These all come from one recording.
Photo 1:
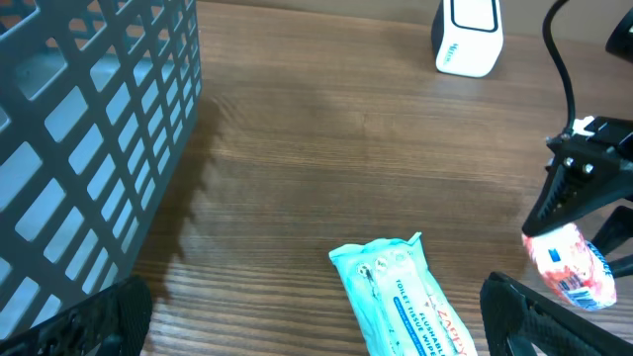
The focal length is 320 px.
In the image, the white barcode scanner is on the right.
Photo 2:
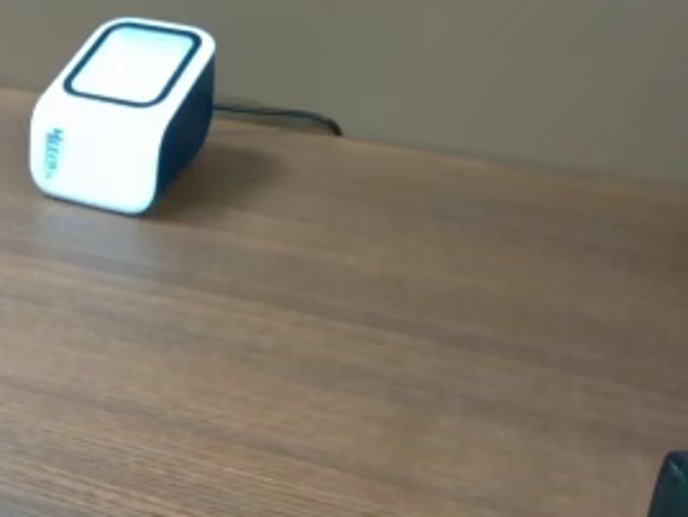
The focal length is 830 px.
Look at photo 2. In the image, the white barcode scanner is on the left.
